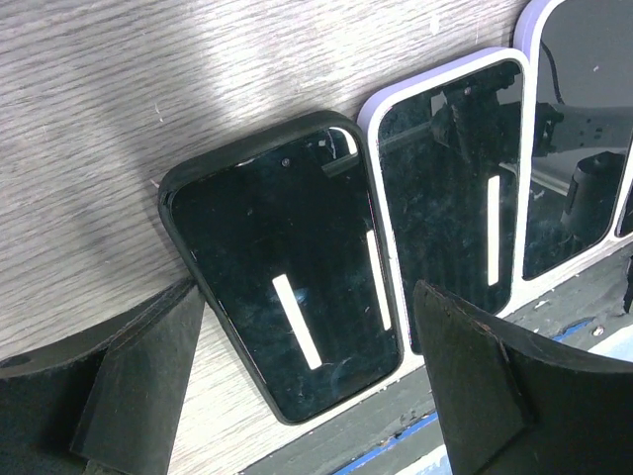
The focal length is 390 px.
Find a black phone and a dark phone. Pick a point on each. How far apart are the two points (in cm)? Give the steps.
Black phone: at (288, 307), depth ≈ 16.1 cm
Dark phone: at (276, 286), depth ≈ 15.4 cm
Offset across the image ≈ 1.0 cm
Depth offset = 16.1 − 15.4 = 0.7 cm
Total distance = √(offset across the image² + depth offset²) = √(1.0² + 0.7²) = 1.2 cm
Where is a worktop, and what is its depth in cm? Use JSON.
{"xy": [89, 120], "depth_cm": 11.1}
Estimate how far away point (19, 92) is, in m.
0.10
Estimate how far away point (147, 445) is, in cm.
9.8
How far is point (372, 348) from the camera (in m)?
0.20
